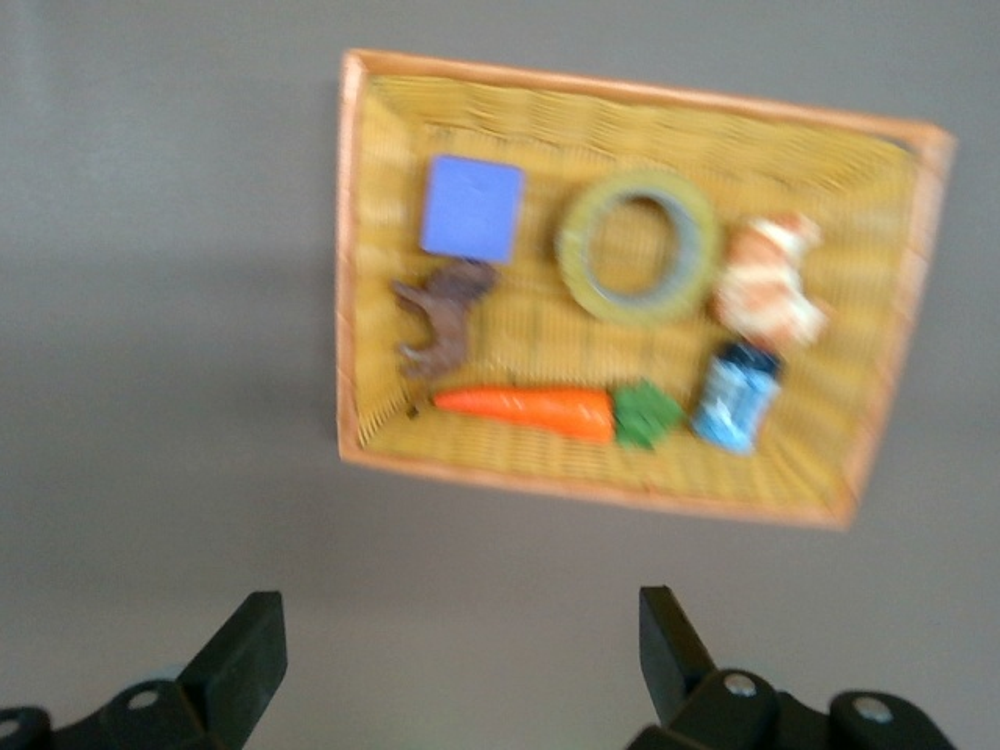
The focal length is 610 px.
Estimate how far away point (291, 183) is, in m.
0.46
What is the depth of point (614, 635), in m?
0.56
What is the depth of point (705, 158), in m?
0.43
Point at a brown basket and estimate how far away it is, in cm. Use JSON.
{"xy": [869, 175], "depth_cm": 42.0}
